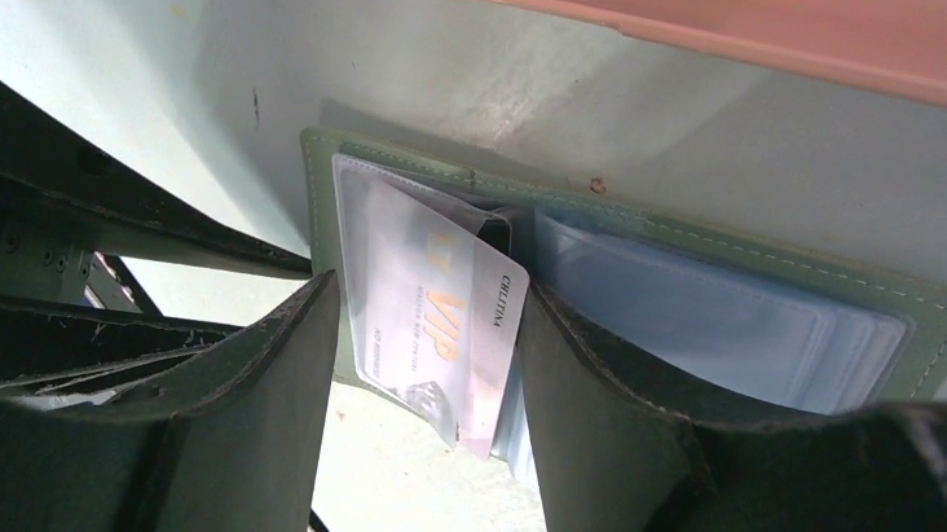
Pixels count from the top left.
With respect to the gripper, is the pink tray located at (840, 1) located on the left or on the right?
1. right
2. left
1.
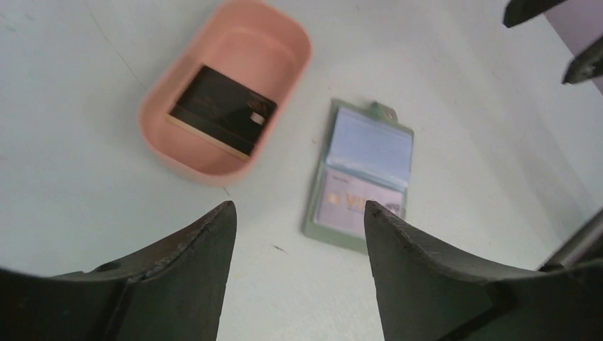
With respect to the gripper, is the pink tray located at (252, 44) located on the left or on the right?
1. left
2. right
1.
